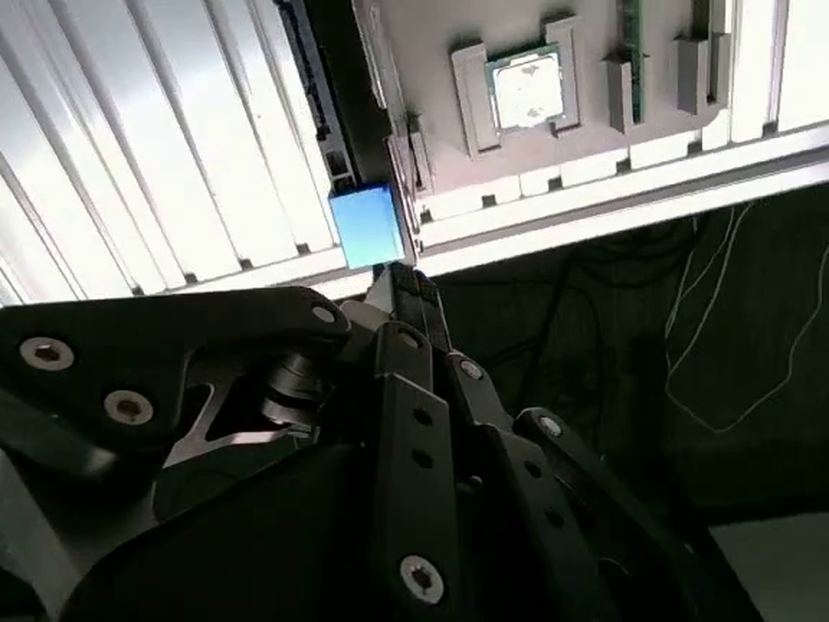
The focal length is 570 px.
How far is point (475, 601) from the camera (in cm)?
7.4
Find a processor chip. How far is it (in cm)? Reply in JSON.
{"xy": [527, 94], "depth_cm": 29.5}
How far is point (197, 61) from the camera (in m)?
0.310
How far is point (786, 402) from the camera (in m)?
1.458
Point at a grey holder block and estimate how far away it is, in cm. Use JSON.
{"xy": [469, 61], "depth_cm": 28.9}
